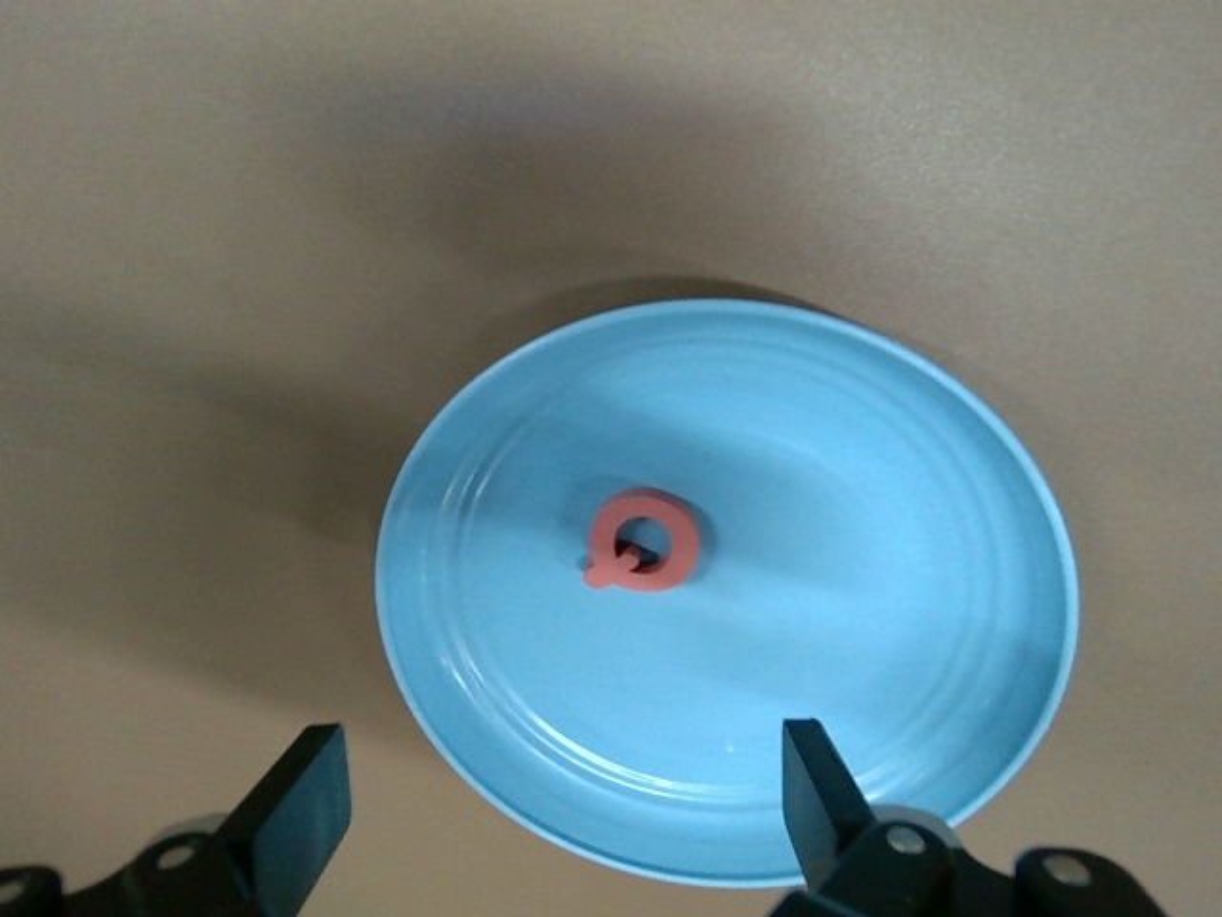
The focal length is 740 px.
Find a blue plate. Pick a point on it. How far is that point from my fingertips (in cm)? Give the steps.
Where the fingertips would meet: pixel (566, 730), depth ≈ 16.4 cm
Blue plate: pixel (881, 591), depth ≈ 21.8 cm
Forward = object depth - fingertip depth = 21.8 - 16.4 = 5.4 cm
Right of the fingertips ≈ 9.0 cm
Down from the fingertips ≈ -2.1 cm
Distance = sqrt(forward^2 + right^2 + down^2) = sqrt(5.4^2 + 9.0^2 + (-2.1)^2) = 10.7 cm
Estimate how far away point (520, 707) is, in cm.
24.9
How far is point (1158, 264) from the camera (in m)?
0.179
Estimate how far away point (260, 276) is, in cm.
21.4
